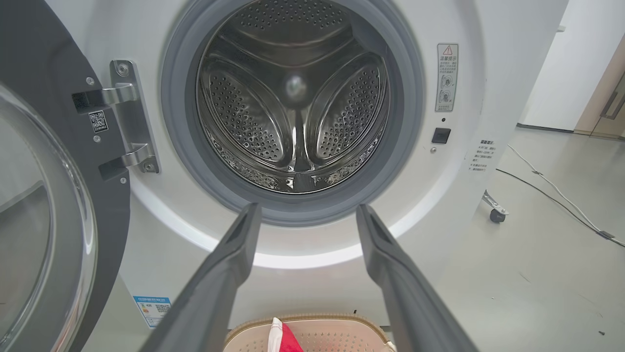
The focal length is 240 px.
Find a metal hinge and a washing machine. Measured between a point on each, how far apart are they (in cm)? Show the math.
Metal hinge: pixel (122, 96), depth ≈ 24.7 cm
Washing machine: pixel (194, 108), depth ≈ 30.3 cm
Offset across the image ≈ 5.1 cm
Depth offset = 30.3 - 24.7 = 5.6 cm
Straight-line distance = √(offset across the image² + depth offset²) = √(5.1² + 5.6²) = 7.6 cm
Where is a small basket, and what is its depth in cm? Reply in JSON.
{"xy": [328, 333], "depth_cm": 41.3}
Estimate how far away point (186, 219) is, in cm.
35.4
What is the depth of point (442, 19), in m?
0.247
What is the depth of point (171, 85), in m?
0.264
